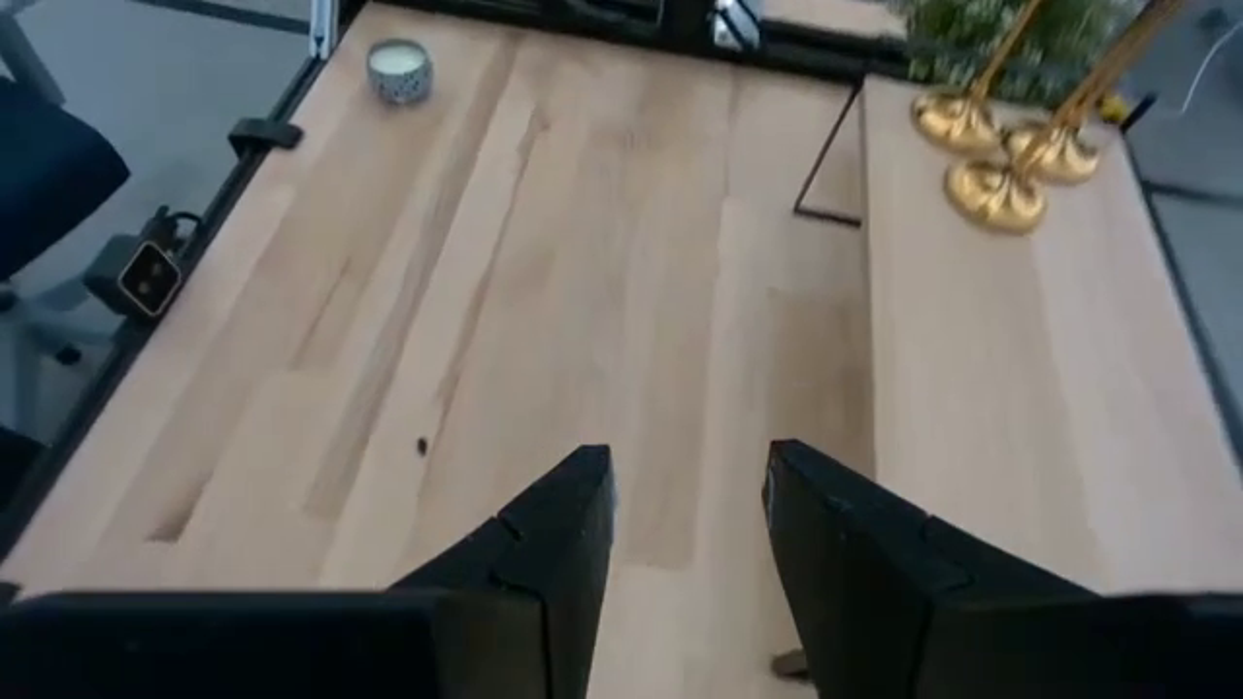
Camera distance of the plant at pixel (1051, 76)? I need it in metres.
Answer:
0.518 m
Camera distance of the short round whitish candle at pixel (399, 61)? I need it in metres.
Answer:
0.606 m
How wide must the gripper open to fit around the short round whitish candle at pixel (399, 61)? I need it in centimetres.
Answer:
5.9 cm
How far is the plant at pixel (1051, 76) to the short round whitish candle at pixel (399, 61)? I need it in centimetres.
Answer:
58.3 cm
